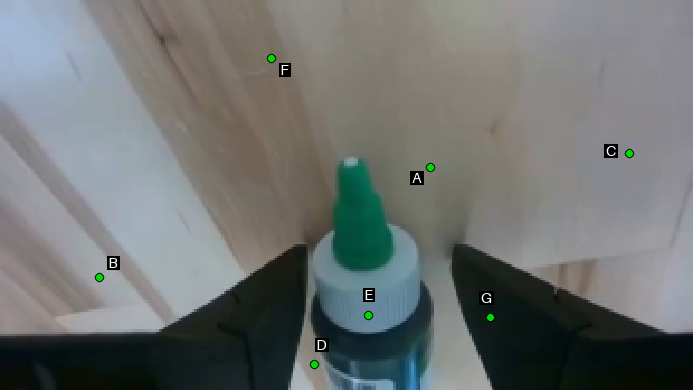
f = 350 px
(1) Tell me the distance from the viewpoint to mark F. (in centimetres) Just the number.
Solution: 8.1
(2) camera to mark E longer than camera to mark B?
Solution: no
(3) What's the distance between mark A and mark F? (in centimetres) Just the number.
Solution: 4.8
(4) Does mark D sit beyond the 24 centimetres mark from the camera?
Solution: no
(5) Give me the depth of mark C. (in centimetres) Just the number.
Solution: 8.9
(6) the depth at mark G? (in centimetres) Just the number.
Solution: 8.4
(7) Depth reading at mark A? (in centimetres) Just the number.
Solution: 9.4
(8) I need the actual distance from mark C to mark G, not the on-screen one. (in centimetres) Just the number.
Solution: 5.5
